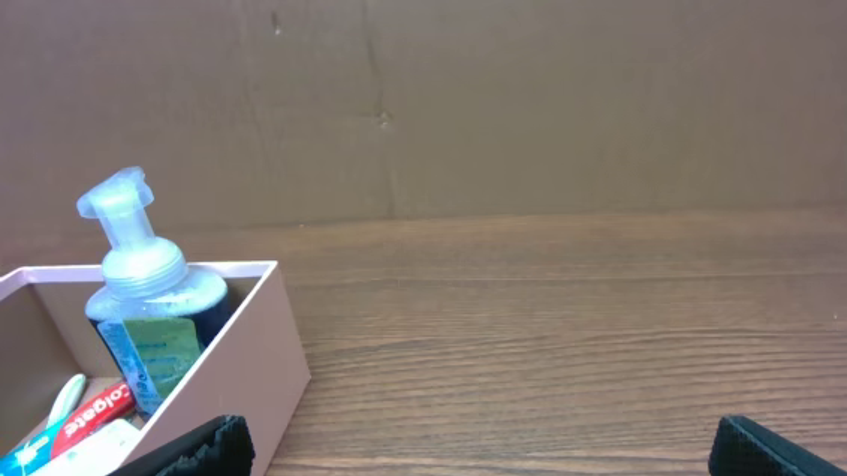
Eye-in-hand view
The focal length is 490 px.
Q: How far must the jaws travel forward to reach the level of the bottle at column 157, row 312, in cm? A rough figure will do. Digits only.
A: 18
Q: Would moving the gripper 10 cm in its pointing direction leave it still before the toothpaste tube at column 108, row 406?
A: yes
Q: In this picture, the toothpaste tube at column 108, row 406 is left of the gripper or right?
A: left
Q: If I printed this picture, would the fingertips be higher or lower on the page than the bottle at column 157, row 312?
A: lower
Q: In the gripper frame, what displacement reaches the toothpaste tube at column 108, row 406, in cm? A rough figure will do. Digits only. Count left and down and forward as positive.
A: (+25, +15, +18)
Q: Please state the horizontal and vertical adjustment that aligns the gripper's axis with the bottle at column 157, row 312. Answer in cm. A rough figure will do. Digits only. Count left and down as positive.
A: (+19, +7)
